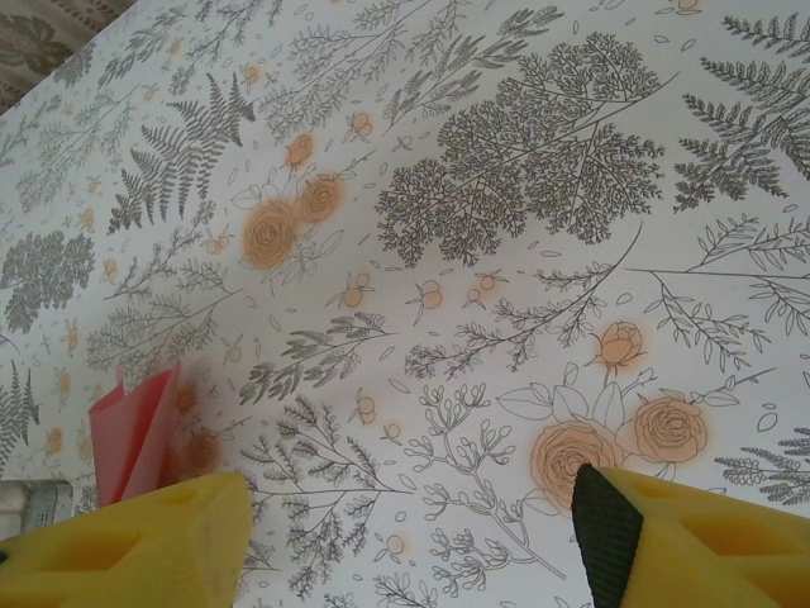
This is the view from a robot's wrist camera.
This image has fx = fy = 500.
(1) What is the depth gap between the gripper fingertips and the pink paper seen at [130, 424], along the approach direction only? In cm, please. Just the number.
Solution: 19.0
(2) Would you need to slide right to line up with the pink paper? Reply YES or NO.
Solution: NO
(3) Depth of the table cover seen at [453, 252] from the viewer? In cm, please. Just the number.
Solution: 25.6
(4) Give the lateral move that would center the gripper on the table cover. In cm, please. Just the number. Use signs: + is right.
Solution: 2.3
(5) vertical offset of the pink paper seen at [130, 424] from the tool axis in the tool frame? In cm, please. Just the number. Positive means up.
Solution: -13.7
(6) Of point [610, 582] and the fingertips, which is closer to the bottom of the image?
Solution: point [610, 582]
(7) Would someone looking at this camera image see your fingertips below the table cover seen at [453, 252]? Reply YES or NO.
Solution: YES
